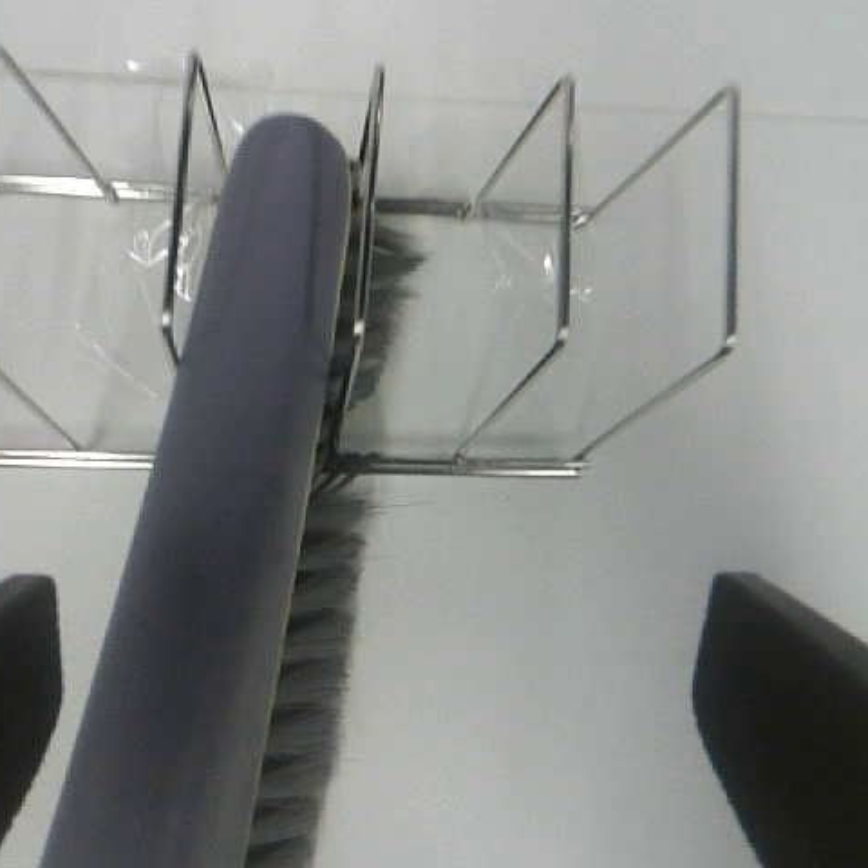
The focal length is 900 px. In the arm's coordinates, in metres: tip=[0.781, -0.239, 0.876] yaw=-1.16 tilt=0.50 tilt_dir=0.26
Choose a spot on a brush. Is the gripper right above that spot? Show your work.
Brush: at (226, 525)
Where the gripper would land: (327, 572)
Error right in the picture ≈ -0.023 m
Error up in the picture ≈ 0.014 m
Picture right, in the arm's axes = (cos(yaw), sin(yaw)) = (cos(-1.16), sin(-1.16)) = (0.399, -0.917)
Picture up, in the arm's axes = (-sin(yaw), cos(yaw)) = (0.917, 0.399)
Move = error right × picture right + error up × picture up = -0.023 × (0.399, -0.917) + 0.014 × (0.917, 0.399) = (0.004, 0.027) m
Goal = tip + move = (0.781, -0.239) + (0.004, 0.027) = (0.785, -0.212) m
Distance to move = √(0.004² + 0.027²) = 0.027 m
Lined up (within 0.02 m)? 0.027 ≥ 0.02, so no
